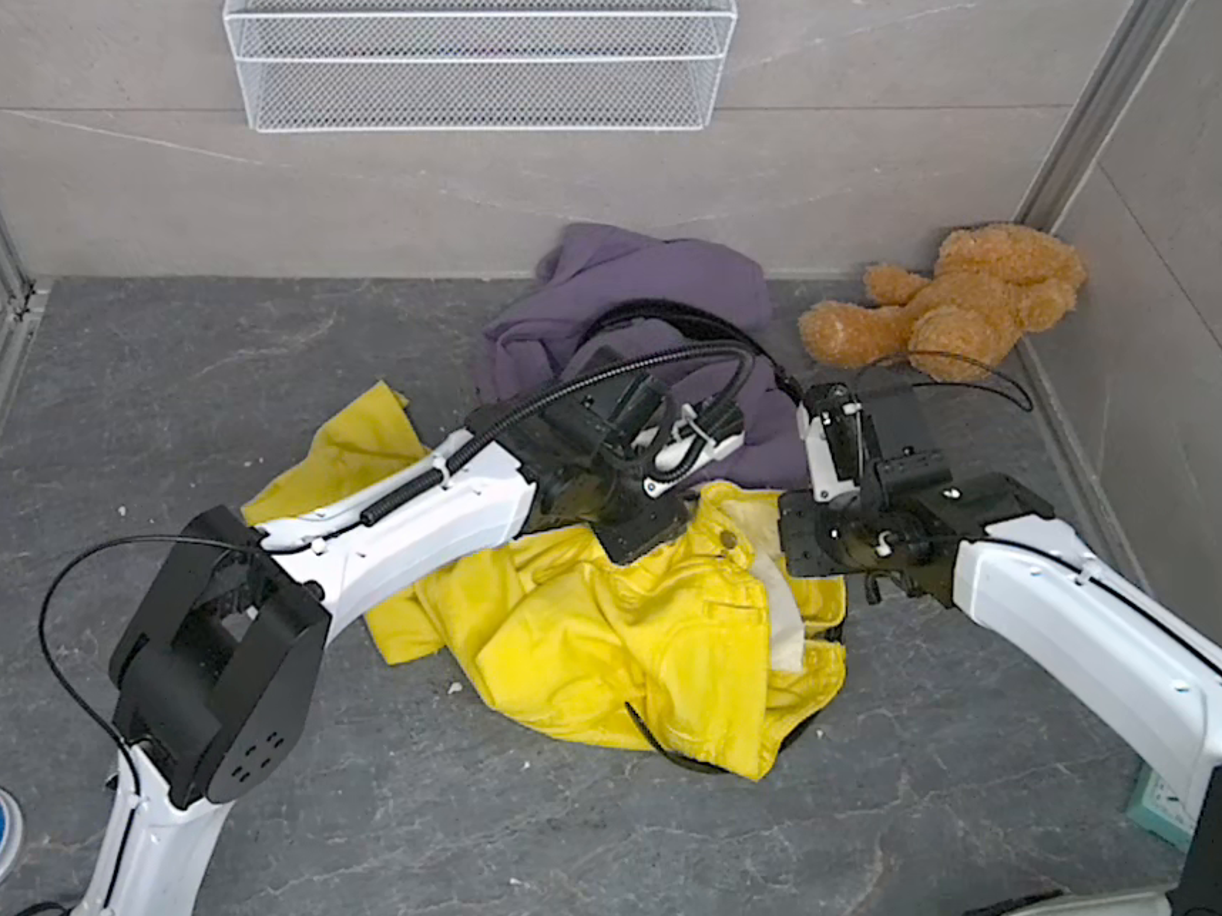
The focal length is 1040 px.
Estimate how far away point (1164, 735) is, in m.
0.480
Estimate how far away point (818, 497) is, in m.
0.799
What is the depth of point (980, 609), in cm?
59.0
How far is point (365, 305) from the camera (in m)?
1.217
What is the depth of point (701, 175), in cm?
116.3
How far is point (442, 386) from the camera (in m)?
1.137
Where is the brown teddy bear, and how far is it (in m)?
(989, 289), 1.109 m
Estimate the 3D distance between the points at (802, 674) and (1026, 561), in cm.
36.6
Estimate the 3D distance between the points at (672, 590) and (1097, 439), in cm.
55.9
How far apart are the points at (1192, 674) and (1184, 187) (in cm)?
67.6
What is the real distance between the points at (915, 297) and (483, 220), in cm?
49.0
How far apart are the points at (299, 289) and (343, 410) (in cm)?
20.4
